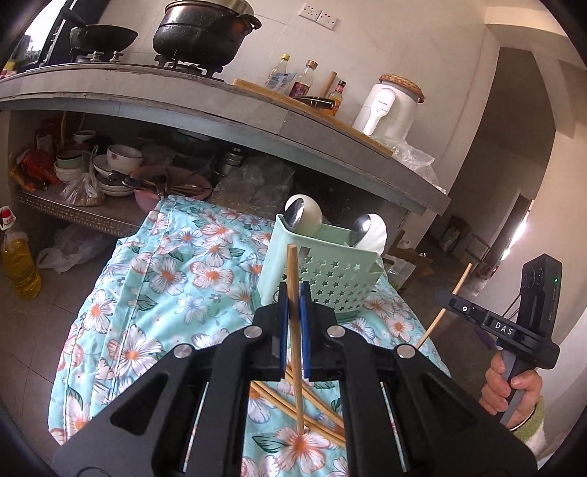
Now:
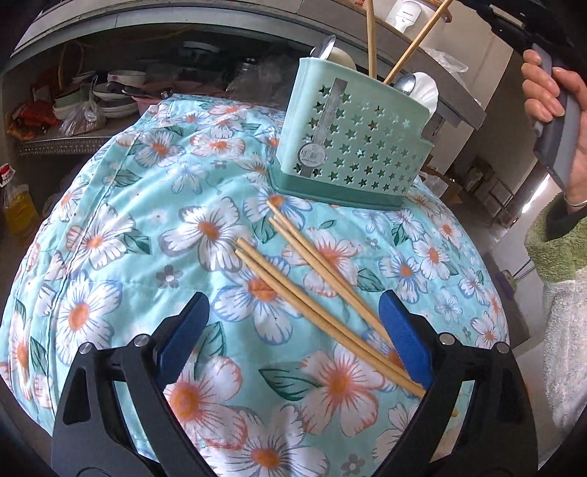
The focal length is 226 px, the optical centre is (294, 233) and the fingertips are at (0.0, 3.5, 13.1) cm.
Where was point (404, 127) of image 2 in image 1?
[355, 270]
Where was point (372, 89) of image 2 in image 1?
[328, 250]
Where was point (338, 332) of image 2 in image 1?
[299, 416]
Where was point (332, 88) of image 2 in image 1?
[298, 253]
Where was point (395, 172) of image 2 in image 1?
[348, 298]
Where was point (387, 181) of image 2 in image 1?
[343, 304]
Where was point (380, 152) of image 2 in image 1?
[335, 289]
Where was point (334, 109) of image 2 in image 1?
[299, 267]
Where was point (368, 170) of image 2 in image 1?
[326, 301]
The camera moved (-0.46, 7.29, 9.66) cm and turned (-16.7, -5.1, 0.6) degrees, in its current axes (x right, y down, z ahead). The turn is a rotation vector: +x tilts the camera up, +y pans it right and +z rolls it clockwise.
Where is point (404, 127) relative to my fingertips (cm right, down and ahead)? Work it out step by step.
Match in image 1: (355, 270)
Lens distortion: too large to triangulate
Estimated depth ≈ 19.6 cm
Right of the camera ≈ 11.4 cm
Down from the camera ≈ -11.0 cm
Offset = (right, down, depth) - fingertips = (11.4, -11.0, 19.6) - (0.0, 3.5, 13.1) = (11.4, -14.5, 6.5) cm
Between the fingers? no
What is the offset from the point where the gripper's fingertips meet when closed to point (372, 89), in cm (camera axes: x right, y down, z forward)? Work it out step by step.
Match in image 1: (328, 250)
Lens distortion: too large to triangulate
Estimated depth ≈ 16.5 cm
Right of the camera ≈ 7.0 cm
Down from the camera ≈ -13.0 cm
Offset = (right, down, depth) - fingertips = (7.0, -13.0, 16.5) - (0.0, 3.5, 13.1) = (7.0, -16.5, 3.4) cm
Between the fingers? no
